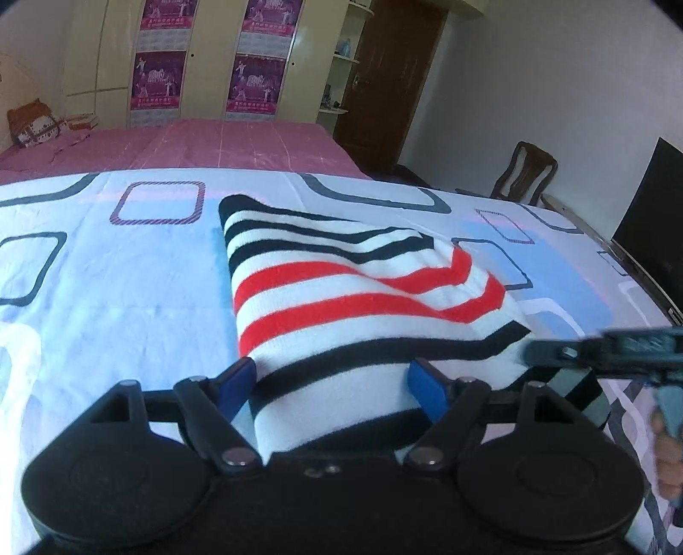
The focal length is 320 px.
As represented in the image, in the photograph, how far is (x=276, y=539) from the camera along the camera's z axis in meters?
0.037

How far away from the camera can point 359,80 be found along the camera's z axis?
2.456m

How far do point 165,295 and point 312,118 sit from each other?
2433 millimetres

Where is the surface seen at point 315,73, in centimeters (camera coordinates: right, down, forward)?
(-14.0, -160.1, 200.5)

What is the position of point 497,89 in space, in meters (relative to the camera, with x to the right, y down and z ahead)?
(1.342, -1.578, 1.935)

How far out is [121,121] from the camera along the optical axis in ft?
5.322

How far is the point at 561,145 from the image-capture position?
4.988ft

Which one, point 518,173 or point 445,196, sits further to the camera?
point 518,173

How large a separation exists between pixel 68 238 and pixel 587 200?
7.355 feet

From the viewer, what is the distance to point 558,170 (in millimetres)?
1590

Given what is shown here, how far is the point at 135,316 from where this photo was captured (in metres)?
0.191

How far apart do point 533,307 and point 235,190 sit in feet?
1.362

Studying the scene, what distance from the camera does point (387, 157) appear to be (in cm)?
312.0

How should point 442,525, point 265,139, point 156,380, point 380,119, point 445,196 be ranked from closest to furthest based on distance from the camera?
point 442,525
point 156,380
point 445,196
point 265,139
point 380,119

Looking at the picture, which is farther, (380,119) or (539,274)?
(380,119)

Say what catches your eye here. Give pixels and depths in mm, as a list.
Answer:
- blue-and-white patterned bedsheet [106,299]: 194 mm

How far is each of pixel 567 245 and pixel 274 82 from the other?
2.182 meters

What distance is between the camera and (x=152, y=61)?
1462mm
